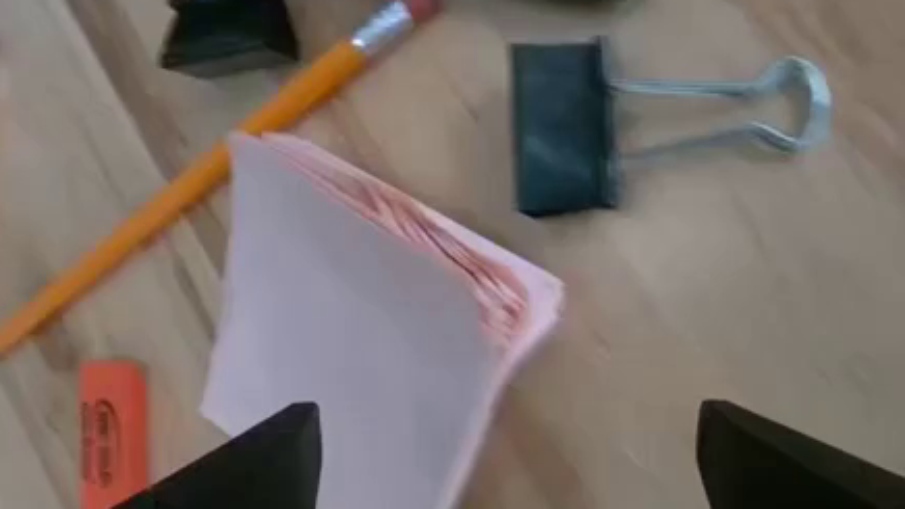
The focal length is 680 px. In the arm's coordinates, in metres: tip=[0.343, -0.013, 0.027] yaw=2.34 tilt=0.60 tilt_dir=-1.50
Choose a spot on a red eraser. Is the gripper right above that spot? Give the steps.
Red eraser: pixel (111, 435)
Where the gripper would land: (584, 403)
Gap right in the picture ≈ -0.132 m
Gap up in the picture ≈ -0.016 m
Picture right, in the arm's axes = (cos(yaw), sin(yaw)) = (cos(2.34), sin(2.34)) = (-0.696, 0.718)
Picture up, in the arm's axes = (-sin(yaw), cos(yaw)) = (-0.718, -0.696)
Move = gap right · picture right + gap up · picture up = -0.132 · (-0.696, 0.718) + (-0.016) · (-0.718, -0.696) = (0.103, -0.084) m
Target = tip + move = (0.343, -0.013) + (0.103, -0.084) = (0.446, -0.097) m
Distance to move = √(0.103² + (-0.084)²) = 0.133 m
Lined up (within 0.02 m)? 0.133 ≥ 0.02, so no
